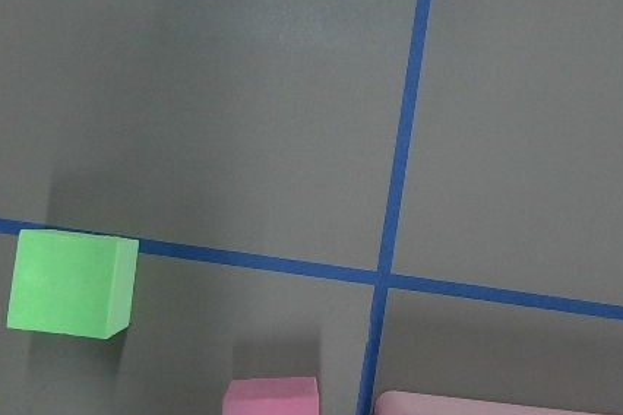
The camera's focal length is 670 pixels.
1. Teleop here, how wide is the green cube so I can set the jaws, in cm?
7.5 centimetres
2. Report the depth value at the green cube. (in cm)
41.1 centimetres
